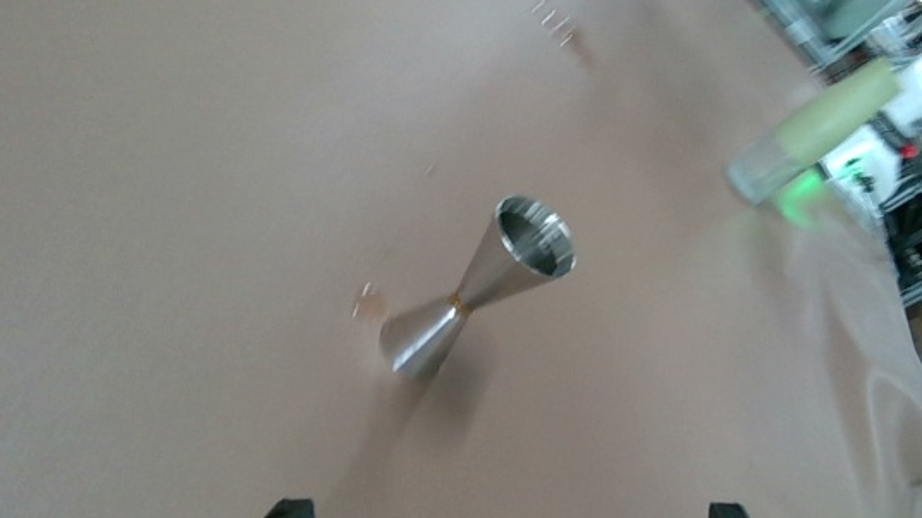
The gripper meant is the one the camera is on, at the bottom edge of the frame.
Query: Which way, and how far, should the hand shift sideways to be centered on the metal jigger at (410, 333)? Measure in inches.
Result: Left: 2.7 inches
